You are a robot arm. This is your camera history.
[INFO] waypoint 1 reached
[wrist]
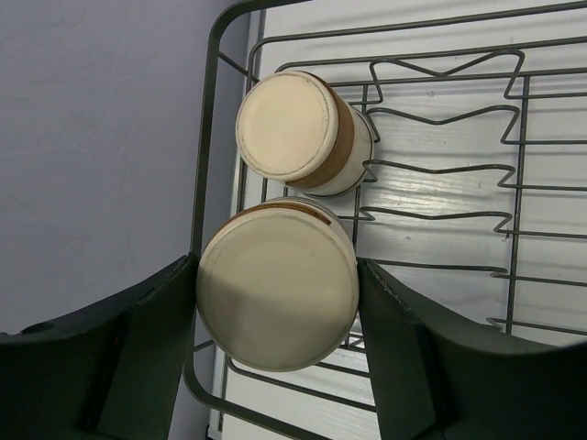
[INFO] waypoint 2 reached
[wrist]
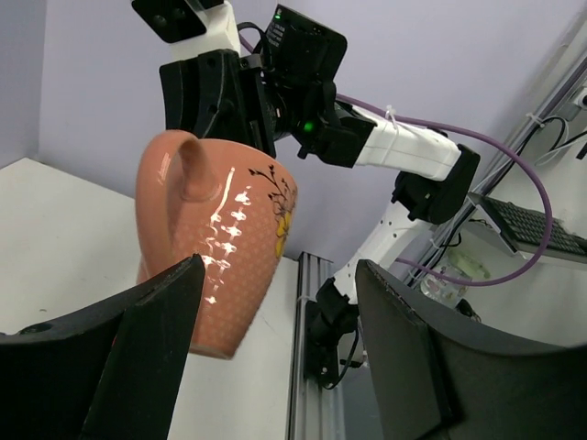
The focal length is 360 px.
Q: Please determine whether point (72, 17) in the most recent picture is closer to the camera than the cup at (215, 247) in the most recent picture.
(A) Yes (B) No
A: (B) No
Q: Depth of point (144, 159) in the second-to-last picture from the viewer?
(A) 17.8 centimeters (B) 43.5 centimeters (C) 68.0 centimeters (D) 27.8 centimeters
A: (D) 27.8 centimeters
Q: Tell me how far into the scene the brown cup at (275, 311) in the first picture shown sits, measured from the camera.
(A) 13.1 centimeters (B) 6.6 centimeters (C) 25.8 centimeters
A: (A) 13.1 centimeters
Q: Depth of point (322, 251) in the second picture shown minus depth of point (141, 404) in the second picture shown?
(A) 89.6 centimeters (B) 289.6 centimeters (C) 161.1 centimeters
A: (A) 89.6 centimeters
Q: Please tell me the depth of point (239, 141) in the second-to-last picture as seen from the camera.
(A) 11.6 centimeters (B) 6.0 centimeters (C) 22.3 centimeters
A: (C) 22.3 centimeters
